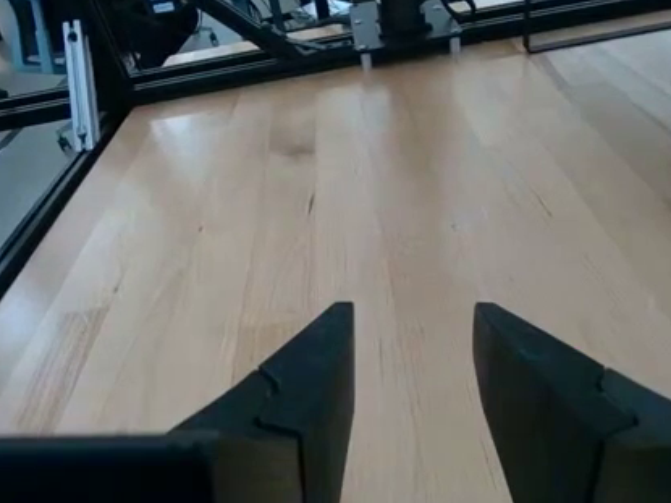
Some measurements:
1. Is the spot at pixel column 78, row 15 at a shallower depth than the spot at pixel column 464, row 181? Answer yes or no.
no
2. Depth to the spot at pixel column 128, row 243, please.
42.3 cm
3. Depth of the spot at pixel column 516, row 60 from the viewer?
55.8 cm
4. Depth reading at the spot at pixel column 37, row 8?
60.1 cm
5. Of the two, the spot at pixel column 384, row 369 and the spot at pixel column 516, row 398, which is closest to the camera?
the spot at pixel column 516, row 398
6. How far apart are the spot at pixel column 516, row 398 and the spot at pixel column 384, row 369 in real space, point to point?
19.8 cm
